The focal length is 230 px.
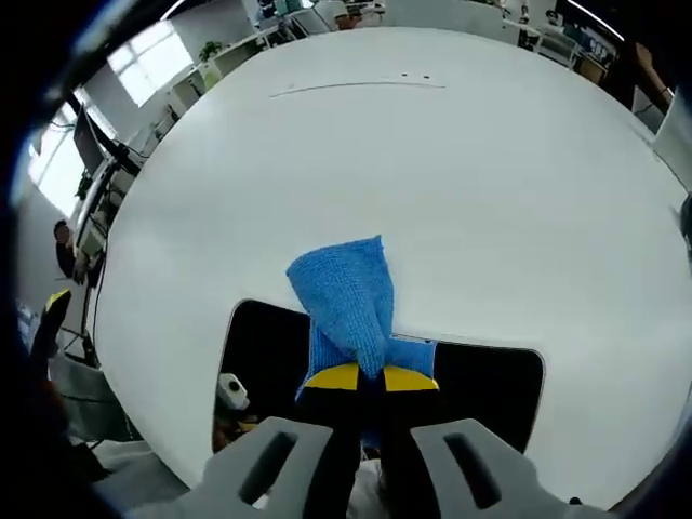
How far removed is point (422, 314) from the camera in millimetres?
141

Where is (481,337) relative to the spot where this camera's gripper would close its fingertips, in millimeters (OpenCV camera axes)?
(70, -7, 0)

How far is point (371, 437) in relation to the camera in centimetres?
8.9

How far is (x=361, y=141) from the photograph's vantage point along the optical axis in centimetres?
21.2

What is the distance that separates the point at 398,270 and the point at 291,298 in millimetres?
79

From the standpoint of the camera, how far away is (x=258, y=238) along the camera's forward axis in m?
0.187

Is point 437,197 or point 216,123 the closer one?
point 437,197

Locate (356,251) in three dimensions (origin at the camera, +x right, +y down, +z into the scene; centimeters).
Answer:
(-0.1, -0.7, 12.9)

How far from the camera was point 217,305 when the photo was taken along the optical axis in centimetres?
17.0

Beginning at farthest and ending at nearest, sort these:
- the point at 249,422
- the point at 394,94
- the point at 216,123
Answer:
the point at 216,123, the point at 394,94, the point at 249,422

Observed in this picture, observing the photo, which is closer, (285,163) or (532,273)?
(532,273)

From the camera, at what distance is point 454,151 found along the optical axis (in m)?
0.188

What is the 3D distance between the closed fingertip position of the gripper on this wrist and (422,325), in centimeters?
3.5

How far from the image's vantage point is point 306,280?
0.123 meters

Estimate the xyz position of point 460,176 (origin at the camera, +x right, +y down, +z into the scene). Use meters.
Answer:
(0.090, -0.077, 0.177)

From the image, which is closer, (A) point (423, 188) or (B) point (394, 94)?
(A) point (423, 188)

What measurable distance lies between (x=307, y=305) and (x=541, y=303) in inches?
6.44

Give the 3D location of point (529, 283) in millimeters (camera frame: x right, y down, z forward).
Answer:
(127, 15, 134)

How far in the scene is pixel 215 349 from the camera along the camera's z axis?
0.156 m

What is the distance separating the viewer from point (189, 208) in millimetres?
231

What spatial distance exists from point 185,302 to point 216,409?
110 mm

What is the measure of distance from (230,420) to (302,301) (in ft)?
0.405

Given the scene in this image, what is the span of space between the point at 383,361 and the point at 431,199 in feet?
0.428

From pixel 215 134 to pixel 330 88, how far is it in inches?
8.46

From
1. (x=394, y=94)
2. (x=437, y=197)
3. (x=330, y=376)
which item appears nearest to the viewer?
(x=330, y=376)

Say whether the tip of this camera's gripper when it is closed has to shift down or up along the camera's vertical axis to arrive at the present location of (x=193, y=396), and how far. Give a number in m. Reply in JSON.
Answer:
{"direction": "down", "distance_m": 0.068}

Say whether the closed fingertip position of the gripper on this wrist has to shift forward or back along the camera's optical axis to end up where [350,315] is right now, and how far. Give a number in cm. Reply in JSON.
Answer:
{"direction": "back", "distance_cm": 2.0}
